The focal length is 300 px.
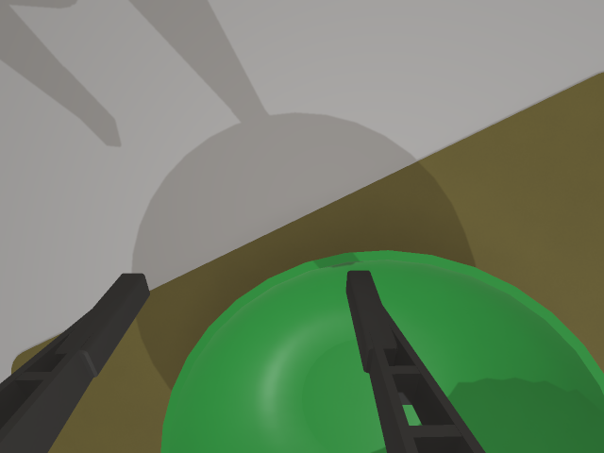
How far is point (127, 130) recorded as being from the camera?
0.496ft

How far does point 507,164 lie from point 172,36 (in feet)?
0.550

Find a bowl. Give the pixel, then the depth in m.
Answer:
(324,390), 0.144 m

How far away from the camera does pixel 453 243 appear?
0.456 feet

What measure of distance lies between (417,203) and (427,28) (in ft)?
0.256

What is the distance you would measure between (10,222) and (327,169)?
0.551 feet

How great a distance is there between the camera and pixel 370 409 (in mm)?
142

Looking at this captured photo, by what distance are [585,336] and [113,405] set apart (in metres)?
0.231

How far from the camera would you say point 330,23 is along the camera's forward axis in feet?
0.459

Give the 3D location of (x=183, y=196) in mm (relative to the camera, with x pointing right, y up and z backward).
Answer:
(-59, 15, -150)

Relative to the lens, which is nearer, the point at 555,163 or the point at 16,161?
the point at 555,163

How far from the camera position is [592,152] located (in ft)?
0.433

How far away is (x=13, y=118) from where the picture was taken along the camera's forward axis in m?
0.157

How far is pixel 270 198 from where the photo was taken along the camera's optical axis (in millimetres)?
146

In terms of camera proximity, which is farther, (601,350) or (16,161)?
(16,161)

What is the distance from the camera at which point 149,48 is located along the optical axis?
0.486 feet

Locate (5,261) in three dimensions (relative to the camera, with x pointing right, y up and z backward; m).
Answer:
(-0.157, -0.019, -0.161)
